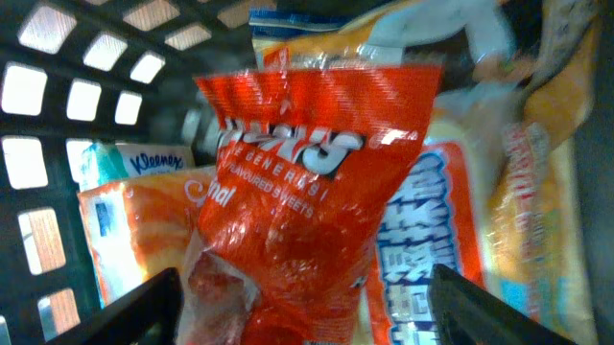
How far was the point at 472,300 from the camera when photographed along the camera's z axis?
0.235 ft

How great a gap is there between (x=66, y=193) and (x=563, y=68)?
0.20m

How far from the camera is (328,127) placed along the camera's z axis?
4.21 inches

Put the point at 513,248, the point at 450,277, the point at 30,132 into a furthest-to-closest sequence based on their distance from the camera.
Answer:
1. the point at 30,132
2. the point at 513,248
3. the point at 450,277

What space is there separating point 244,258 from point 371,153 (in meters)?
0.05

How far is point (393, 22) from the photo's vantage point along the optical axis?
0.11 metres

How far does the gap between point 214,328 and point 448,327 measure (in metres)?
0.08

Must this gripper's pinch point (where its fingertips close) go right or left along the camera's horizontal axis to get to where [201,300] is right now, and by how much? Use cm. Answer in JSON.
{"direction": "left", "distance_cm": 3.5}

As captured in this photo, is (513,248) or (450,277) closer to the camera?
(450,277)

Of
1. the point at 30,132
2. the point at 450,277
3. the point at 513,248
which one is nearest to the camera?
the point at 450,277

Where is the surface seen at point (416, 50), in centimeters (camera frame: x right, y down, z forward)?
(3.8, -4.3, 10.9)

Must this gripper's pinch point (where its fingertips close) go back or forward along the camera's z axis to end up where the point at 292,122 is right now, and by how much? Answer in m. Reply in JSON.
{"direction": "forward", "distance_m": 0.022}

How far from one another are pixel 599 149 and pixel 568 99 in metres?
0.04

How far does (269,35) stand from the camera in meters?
0.15

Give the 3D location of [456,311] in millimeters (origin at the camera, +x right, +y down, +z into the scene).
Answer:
(38, 36, 79)

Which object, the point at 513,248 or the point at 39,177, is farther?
the point at 39,177

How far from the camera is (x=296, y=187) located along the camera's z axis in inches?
3.84

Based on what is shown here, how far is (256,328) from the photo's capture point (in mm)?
111

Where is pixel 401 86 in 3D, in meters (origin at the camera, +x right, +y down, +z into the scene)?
(0.027, -0.025, 0.091)

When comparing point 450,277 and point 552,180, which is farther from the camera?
point 552,180

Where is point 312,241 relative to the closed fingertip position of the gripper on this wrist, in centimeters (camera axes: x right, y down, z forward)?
(0.2, -1.3, 0.0)

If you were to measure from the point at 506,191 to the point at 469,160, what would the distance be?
1.6 cm

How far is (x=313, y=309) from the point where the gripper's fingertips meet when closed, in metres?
0.01

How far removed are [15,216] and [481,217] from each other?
0.572 ft

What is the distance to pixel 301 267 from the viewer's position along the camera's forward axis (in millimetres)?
97

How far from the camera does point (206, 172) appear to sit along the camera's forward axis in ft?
0.47

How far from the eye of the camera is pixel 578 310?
0.433 feet
